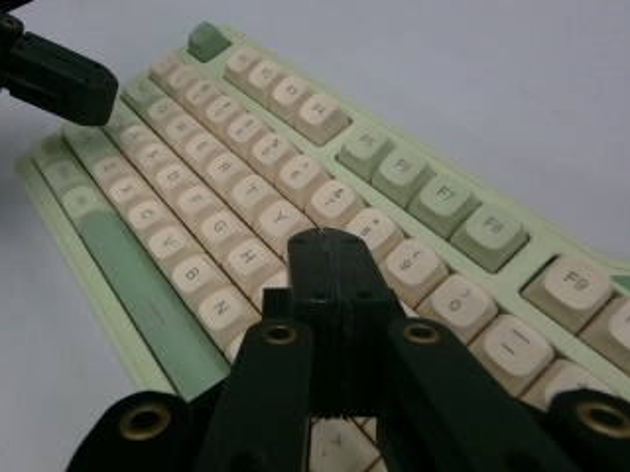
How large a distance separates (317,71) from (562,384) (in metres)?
0.210

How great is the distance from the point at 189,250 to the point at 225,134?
62 millimetres

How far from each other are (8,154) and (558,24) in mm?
339

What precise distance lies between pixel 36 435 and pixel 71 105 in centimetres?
13.3

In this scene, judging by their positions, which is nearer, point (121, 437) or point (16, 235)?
point (121, 437)

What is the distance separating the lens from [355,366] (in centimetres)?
7.5

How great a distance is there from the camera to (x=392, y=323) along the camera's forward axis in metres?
0.071

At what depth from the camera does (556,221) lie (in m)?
0.185

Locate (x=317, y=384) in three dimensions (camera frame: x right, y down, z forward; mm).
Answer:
(0, 26, 75)

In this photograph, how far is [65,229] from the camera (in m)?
0.181

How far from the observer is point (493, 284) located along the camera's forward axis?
0.142m

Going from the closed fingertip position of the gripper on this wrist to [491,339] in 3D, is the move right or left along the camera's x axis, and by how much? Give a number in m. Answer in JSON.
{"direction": "right", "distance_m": 0.050}

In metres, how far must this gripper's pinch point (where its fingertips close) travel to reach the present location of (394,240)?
0.044

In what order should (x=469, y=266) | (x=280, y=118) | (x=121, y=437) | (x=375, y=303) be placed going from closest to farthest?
(x=121, y=437), (x=375, y=303), (x=469, y=266), (x=280, y=118)

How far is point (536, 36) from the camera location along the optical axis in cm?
25.5

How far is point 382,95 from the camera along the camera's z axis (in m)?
0.241

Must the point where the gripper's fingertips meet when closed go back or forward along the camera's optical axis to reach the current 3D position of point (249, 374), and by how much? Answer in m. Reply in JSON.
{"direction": "back", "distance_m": 0.055}

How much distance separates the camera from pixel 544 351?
0.122 metres

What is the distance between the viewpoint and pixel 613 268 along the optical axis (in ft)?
0.457

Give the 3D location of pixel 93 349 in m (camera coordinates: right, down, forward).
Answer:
(-0.093, 0.048, 0.173)

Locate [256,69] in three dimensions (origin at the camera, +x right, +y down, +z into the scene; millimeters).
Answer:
(-28, -80, 204)

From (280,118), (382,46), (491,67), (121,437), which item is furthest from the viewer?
(382,46)

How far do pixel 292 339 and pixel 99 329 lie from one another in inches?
5.74

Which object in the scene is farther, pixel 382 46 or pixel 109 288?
pixel 382 46

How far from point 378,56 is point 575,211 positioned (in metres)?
0.143

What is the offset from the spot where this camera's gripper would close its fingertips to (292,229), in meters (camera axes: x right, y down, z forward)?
(-0.009, -0.009, 0.046)

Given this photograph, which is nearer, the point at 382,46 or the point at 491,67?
the point at 491,67
